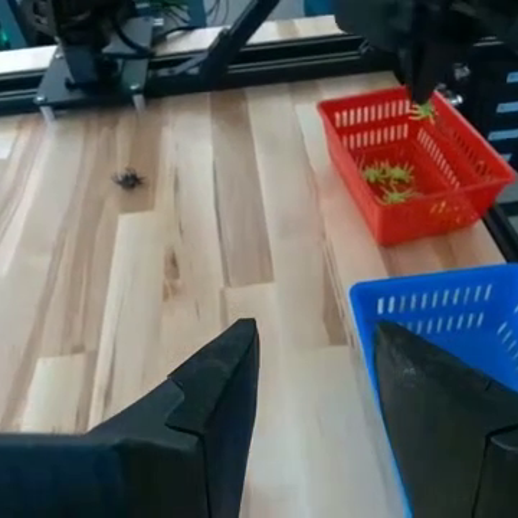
Does the blue basket at [492, 346] appear to the left or to the right of the black spider at [127, 179] in the frame?
1: left
2: right
2: right
To get to the black spider at [127, 179], which way along the depth axis does the blue basket at [492, 346] move, closer to the camera or farther from it?
1: closer
2: farther
2: farther
To reach the blue basket at [492, 346], which vertical direction in the picture must the black spider at [127, 179] travel?
1: up
2: down
2: down
